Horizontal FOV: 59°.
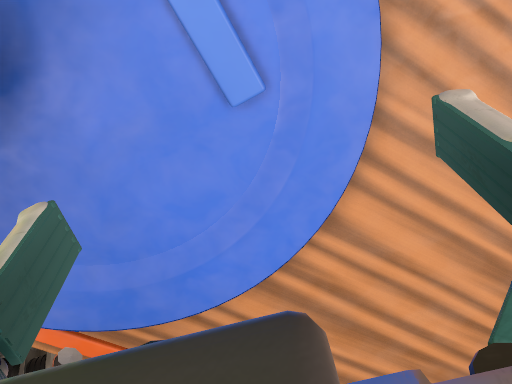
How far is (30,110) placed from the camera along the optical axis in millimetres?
387

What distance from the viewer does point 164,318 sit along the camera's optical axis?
19.56 inches

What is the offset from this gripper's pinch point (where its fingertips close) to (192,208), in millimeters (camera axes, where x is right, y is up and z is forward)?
(-58, -22, 272)

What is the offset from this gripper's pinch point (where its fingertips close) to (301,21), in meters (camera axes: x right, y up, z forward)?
(0.040, 0.129, 0.184)

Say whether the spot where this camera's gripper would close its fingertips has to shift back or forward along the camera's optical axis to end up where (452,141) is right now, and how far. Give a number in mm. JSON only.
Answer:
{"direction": "back", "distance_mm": 19}

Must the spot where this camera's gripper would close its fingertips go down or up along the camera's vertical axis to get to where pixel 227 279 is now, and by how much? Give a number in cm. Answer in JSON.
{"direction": "down", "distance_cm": 9.9}

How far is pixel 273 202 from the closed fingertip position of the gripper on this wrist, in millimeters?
264

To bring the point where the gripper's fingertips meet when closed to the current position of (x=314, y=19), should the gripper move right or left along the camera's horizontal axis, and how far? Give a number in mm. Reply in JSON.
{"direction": "right", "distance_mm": 50}

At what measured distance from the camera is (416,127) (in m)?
0.42

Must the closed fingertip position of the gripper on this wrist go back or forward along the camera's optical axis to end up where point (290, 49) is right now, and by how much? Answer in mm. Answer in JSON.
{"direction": "forward", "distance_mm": 198}

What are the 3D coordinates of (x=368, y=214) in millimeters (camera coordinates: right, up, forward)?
(116, -23, 466)

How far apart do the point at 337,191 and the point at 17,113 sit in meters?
0.29

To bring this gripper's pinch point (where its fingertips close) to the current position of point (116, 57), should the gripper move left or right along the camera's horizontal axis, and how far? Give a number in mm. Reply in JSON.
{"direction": "left", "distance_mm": 110}

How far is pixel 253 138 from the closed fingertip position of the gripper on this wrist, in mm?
243

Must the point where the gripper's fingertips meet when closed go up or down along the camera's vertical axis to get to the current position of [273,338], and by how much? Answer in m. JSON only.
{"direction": "down", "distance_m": 0.017}

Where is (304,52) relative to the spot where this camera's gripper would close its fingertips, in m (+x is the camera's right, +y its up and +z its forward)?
(0.044, 0.108, 0.197)

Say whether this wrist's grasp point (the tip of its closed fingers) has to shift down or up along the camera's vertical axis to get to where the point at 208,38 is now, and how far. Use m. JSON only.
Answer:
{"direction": "up", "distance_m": 0.116}

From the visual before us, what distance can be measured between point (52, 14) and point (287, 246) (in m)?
0.29

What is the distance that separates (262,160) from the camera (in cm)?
42.2

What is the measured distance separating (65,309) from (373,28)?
1.354 feet
